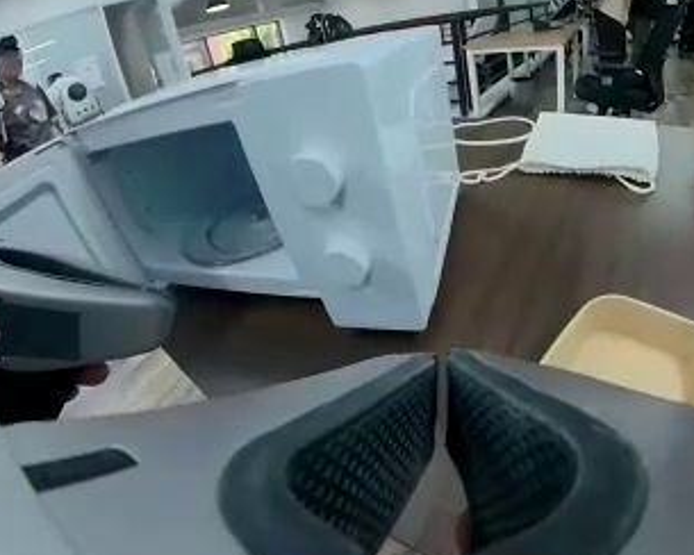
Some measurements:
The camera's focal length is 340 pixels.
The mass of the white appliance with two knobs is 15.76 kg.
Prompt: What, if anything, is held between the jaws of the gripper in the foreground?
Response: The gripper does not appear to be holding anything.

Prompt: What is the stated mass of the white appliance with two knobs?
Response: 15.76 kg

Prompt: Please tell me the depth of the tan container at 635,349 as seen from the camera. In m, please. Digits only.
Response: 0.227

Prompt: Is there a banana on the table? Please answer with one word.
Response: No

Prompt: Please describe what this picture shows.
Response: The picture shows a white microwave oven with its door open on a dark wooden table, with a cream-coloured container and a white item with cord-like loops nearby, and gripper jaws in the foreground.

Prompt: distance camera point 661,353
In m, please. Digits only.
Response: 0.212

